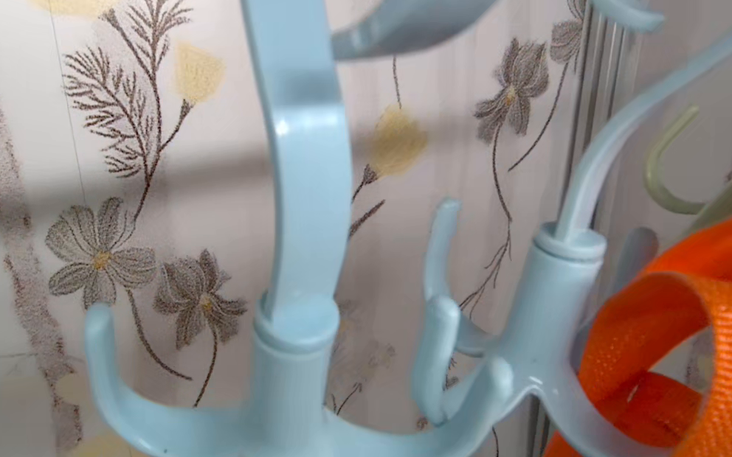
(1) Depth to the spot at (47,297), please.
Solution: 39.0 cm
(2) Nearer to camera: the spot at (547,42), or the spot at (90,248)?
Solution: The spot at (90,248)
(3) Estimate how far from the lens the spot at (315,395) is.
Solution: 8.2 cm
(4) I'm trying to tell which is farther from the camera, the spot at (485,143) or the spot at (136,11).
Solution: The spot at (485,143)
